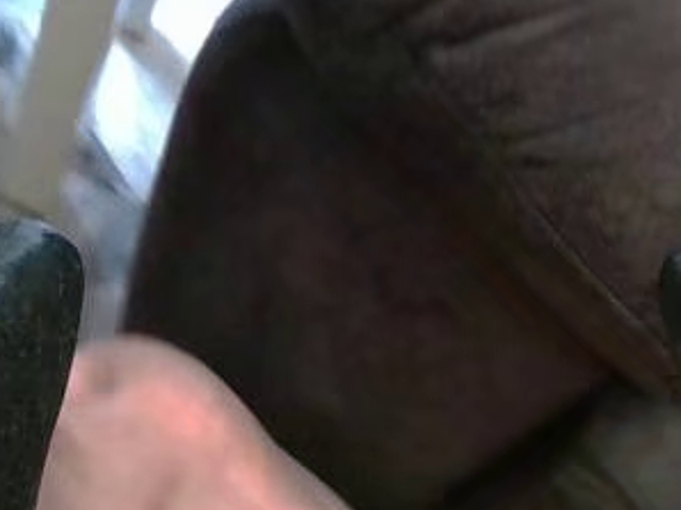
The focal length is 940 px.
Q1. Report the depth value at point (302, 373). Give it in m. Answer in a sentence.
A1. From the look of it, point (302, 373) is 0.462 m from the camera.

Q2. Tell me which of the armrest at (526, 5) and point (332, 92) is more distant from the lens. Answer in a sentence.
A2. Between the armrest at (526, 5) and point (332, 92), the more distant from the lens is point (332, 92).

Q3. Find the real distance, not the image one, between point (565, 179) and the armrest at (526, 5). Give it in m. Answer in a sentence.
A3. Point (565, 179) and the armrest at (526, 5) sit about 0.055 m from each other.

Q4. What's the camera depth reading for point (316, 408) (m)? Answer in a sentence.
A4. Point (316, 408) sits 0.476 m from the camera.

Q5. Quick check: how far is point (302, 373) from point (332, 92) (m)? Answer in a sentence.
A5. Between point (302, 373) and point (332, 92), the distance is 0.187 m.

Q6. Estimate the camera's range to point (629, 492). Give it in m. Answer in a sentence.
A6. Seen from the camera, point (629, 492) lies at a depth of 0.411 m.

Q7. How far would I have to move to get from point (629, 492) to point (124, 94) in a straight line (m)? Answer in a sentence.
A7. From point (629, 492) to point (124, 94) it is 0.674 m.

